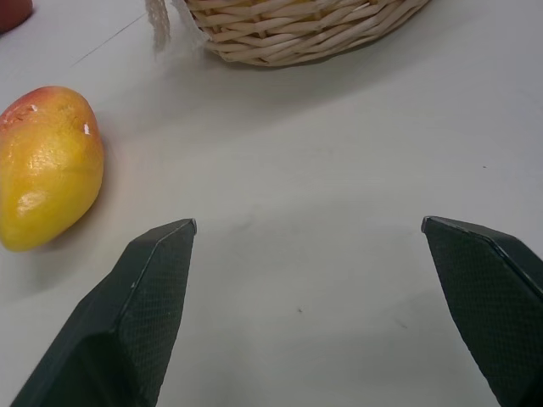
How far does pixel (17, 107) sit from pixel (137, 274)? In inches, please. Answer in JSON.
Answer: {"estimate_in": 7.1}
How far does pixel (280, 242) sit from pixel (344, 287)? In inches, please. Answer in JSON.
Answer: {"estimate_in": 1.4}
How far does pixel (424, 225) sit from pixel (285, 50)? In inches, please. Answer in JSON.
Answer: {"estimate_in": 5.7}
